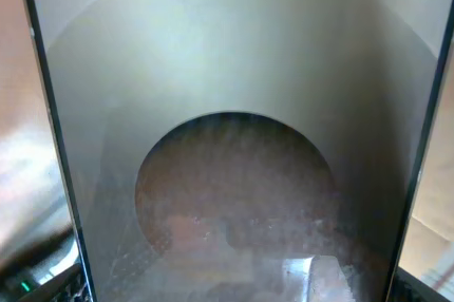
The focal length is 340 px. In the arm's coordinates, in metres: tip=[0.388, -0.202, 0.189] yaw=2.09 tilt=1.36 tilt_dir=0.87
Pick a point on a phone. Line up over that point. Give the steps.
Phone: at (243, 82)
Spot straight below the gripper: (234, 283)
Error right in the image ≈ 0.045 m
Error up in the image ≈ 0.023 m
Image right, in the arm's axes = (cos(yaw), sin(yaw)) = (cos(2.09), sin(2.09)) = (-0.496, 0.868)
Image up, in the arm's axes = (-sin(yaw), cos(yaw)) = (-0.868, -0.496)
Move = error right * image right + error up * image up = 0.045 * (-0.496, 0.868) + 0.023 * (-0.868, -0.496) = (-0.042, 0.028) m
New position = tip + move = (0.388, -0.202) + (-0.042, 0.028) = (0.346, -0.174) m
Length of the move = sqrt((-0.042)^2 + 0.028^2) = 0.050 m
Already lined up (within 0.02 m)? 0.050 >= 0.02, so no
